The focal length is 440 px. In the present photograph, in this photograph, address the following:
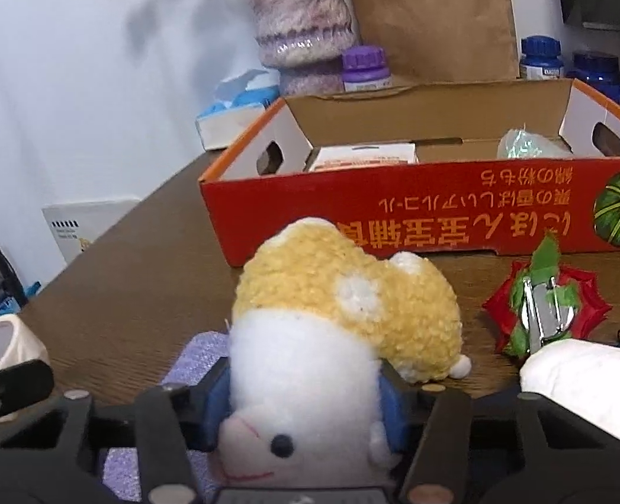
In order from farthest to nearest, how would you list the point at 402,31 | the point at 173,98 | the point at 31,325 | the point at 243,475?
the point at 173,98 → the point at 402,31 → the point at 31,325 → the point at 243,475

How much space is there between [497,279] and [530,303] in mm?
67

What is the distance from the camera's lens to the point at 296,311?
0.132m

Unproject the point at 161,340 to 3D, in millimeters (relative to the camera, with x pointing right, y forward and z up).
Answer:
(-96, 271, -57)

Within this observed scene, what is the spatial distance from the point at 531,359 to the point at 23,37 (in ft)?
3.758

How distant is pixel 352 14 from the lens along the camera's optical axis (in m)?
0.558

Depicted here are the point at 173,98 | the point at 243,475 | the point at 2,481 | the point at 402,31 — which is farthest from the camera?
the point at 173,98

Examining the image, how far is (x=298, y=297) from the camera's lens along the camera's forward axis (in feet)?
0.444

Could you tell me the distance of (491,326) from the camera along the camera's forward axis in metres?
0.223

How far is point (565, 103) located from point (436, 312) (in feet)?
1.263

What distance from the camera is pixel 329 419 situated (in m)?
0.106

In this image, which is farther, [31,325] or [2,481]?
[31,325]

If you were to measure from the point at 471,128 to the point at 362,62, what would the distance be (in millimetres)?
158

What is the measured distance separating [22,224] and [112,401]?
1287 mm

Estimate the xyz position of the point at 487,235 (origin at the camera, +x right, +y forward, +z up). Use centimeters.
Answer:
(11.3, 26.5, 1.1)

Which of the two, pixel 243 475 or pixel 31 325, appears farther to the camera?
pixel 31 325

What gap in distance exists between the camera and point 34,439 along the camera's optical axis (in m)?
0.068

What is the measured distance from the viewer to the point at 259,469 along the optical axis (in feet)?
0.317

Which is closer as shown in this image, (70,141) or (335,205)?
(335,205)

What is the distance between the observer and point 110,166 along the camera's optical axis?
926 mm

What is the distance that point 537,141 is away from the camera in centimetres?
28.1

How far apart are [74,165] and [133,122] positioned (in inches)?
10.25

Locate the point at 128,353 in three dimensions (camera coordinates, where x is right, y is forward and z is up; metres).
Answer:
(-0.118, 0.264, -0.065)
